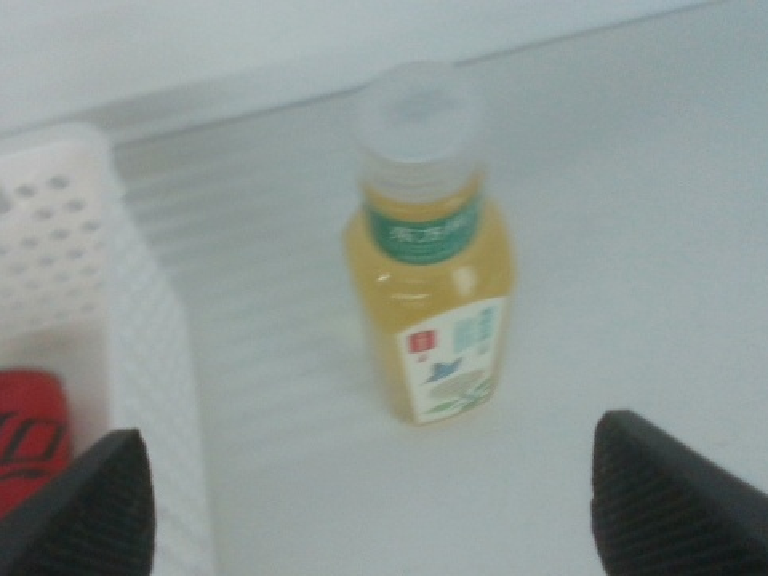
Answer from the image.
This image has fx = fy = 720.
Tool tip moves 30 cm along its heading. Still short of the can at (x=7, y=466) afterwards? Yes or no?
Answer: no
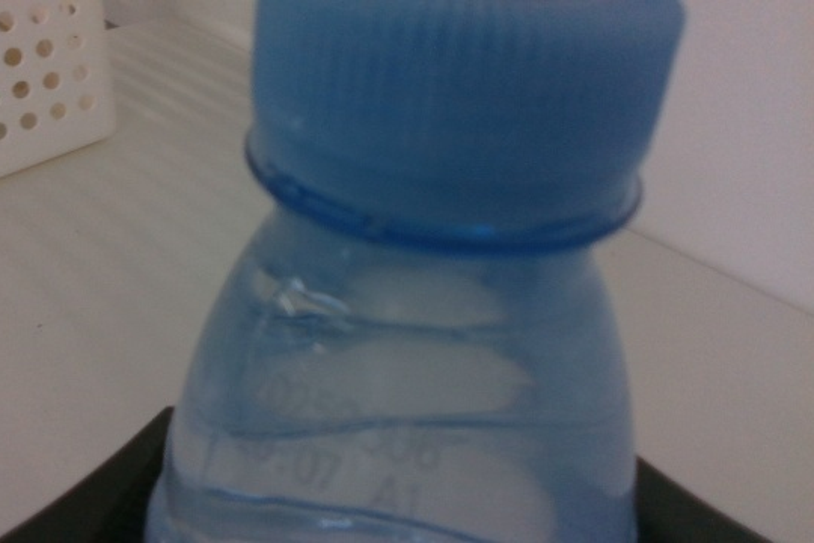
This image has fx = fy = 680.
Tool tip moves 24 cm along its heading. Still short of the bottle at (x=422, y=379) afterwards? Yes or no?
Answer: no
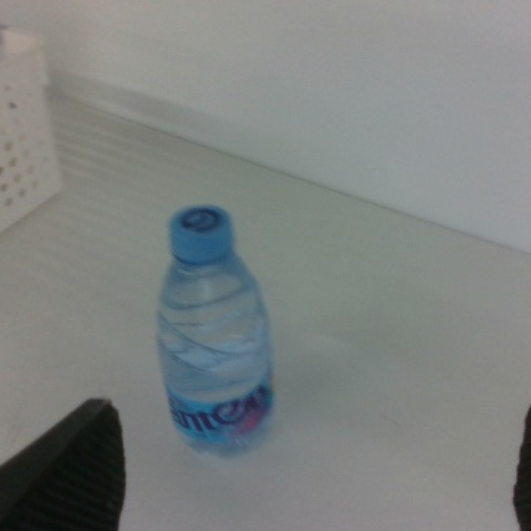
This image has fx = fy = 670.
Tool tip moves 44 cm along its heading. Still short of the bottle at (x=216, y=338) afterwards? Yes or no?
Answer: no
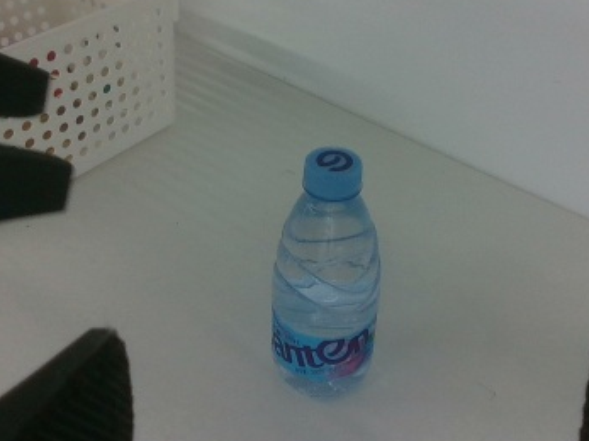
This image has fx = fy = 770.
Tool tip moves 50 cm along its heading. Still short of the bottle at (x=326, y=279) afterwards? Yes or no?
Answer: no
